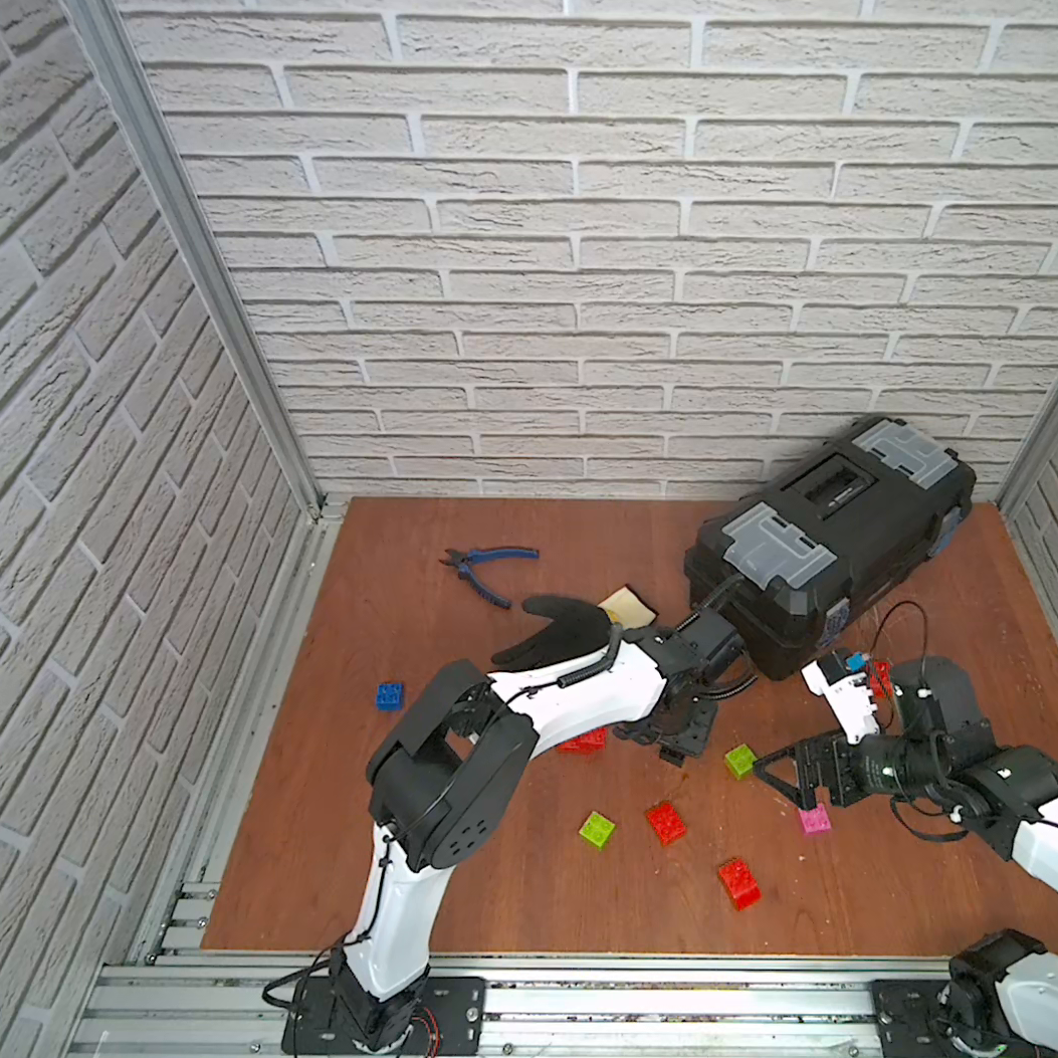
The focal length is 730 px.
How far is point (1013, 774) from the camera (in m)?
0.58
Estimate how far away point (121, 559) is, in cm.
79.2
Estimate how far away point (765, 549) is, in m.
0.93
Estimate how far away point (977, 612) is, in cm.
109.8
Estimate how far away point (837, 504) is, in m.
0.98
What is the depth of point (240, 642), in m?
1.05
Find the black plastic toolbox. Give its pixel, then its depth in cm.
(867, 500), 99.8 cm
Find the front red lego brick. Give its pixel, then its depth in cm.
(741, 883), 83.2 cm
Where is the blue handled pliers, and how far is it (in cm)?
(464, 563), 112.5 cm
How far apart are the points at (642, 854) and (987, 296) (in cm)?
86.6
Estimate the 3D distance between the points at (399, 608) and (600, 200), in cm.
62.8
